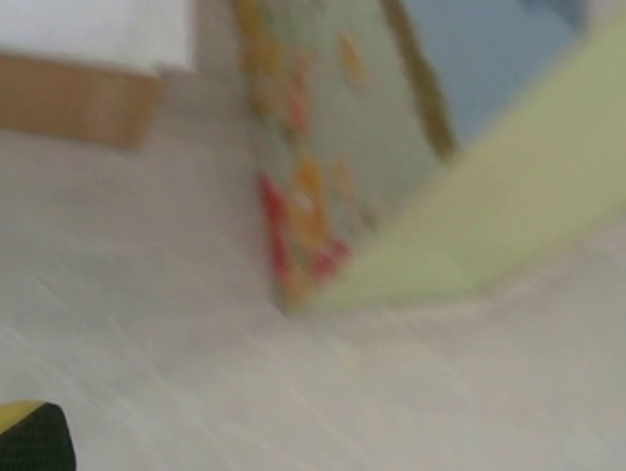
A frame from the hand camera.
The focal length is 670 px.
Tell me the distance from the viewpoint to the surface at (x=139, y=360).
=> It's 26.7 cm away.
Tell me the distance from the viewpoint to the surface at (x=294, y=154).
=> It's 27.8 cm away.
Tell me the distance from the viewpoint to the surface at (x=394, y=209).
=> It's 20.9 cm away.
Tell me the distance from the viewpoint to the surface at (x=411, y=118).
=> It's 19.4 cm away.
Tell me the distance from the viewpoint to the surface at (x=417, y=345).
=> It's 31.3 cm away.
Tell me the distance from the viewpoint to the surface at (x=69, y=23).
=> It's 24.3 cm away.
